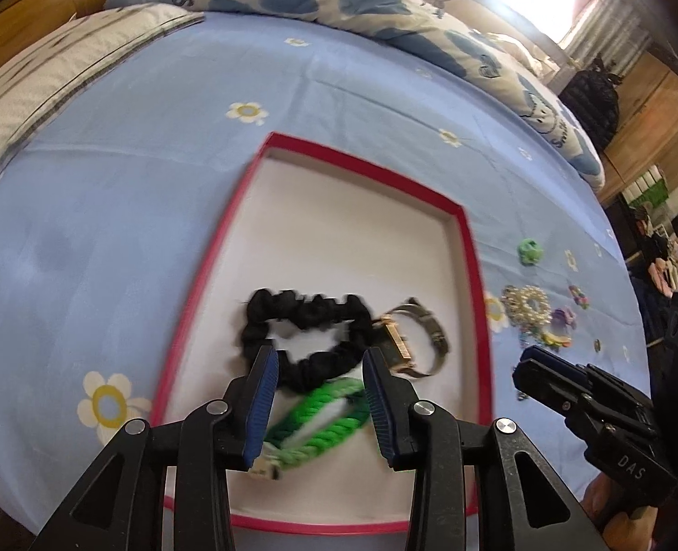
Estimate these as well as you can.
Camera-to-spot at pixel (327, 238) range (inches)? 8.8 inches
What's nearer the camera in this picture, the spot at pixel (458, 307) or the spot at pixel (344, 347)? the spot at pixel (344, 347)
Depth check: which is nearer the camera, the spot at pixel (558, 343) or the spot at pixel (264, 492)? the spot at pixel (264, 492)
Give the depth of the spot at pixel (290, 273) relative to the camera. [inches] 7.8 inches
From where this photo was taken, how far away is the spot at pixel (431, 289) (inches)? 9.4 inches
How far is the spot at pixel (558, 343) located from the spot at pixel (264, 492) (inches)? 13.9 inches
